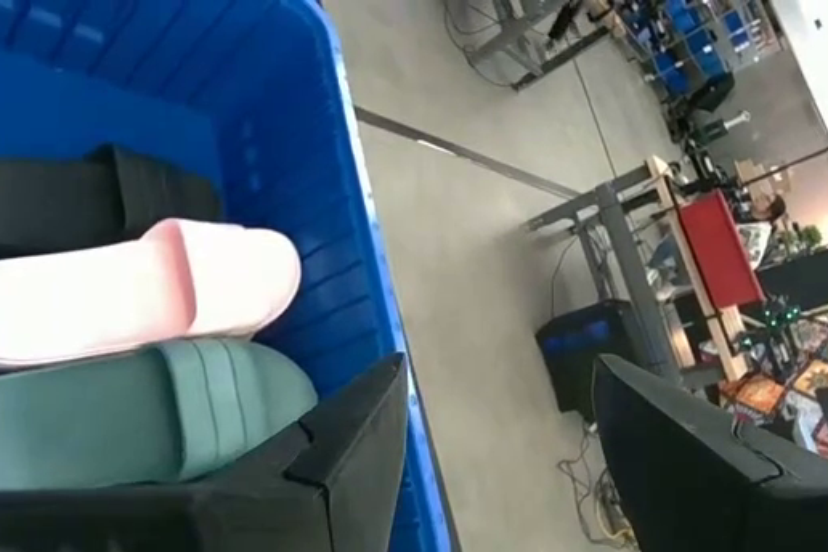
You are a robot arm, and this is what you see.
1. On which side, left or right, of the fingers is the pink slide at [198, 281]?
left
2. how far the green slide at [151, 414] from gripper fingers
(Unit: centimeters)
34.0 centimetres
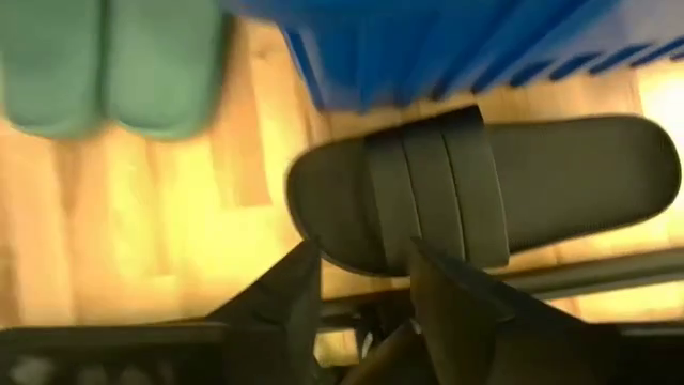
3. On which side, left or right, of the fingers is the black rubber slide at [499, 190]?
right
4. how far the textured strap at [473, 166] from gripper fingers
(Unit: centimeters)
13.8 centimetres
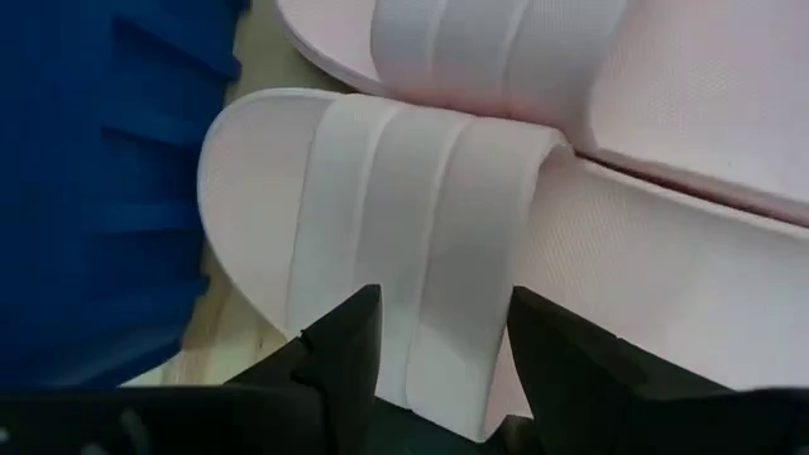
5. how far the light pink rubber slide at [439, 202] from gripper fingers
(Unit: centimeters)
2.7 centimetres
